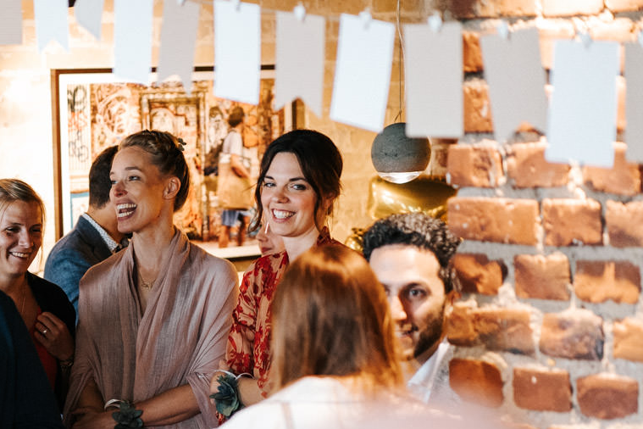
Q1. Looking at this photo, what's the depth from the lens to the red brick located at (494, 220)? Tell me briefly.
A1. 1.86 metres, roughly.

